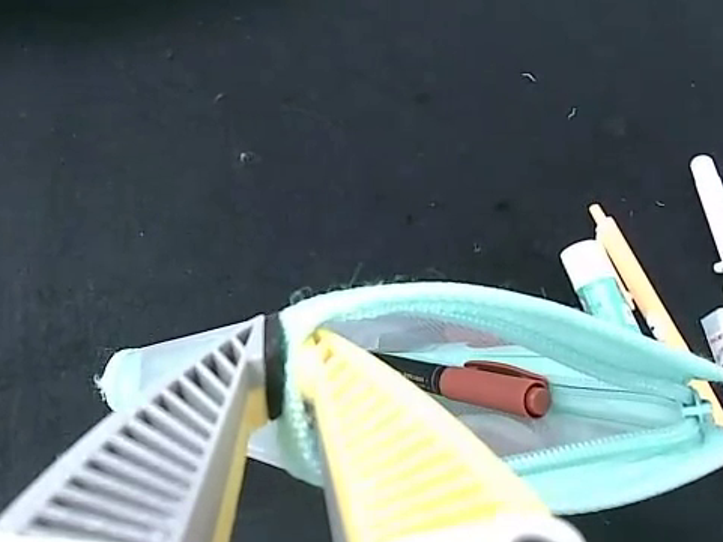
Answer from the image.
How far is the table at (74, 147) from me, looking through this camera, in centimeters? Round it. 35
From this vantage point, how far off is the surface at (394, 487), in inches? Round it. 4
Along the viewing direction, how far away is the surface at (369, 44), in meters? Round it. 0.38
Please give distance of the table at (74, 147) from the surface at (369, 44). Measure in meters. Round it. 0.17
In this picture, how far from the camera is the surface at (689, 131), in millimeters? 376
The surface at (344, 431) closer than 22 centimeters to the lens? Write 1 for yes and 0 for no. 1
